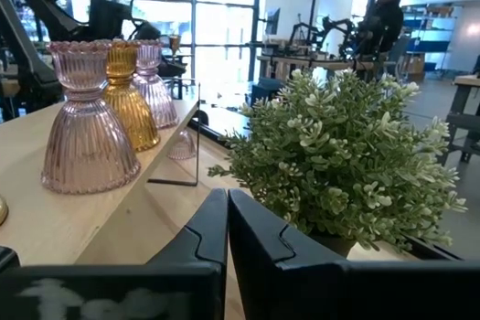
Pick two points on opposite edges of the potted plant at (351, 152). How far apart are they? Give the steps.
True size ≈ 15.6 cm
Opposite edges: (267, 101), (444, 210)
Apparent size = √((444 - 267)² + (210 - 101)²) = 208 px
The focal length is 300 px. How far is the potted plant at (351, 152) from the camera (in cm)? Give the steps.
Distance = focal length · true size / apparent size = 300 · 15.6 / 208 = 22.5 cm
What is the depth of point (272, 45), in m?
3.54
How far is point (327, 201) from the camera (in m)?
0.21
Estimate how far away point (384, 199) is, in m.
0.20
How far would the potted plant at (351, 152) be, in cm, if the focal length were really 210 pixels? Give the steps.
Distance = focal length · true size / apparent size = 210 · 15.6 / 208 = 15.8 cm
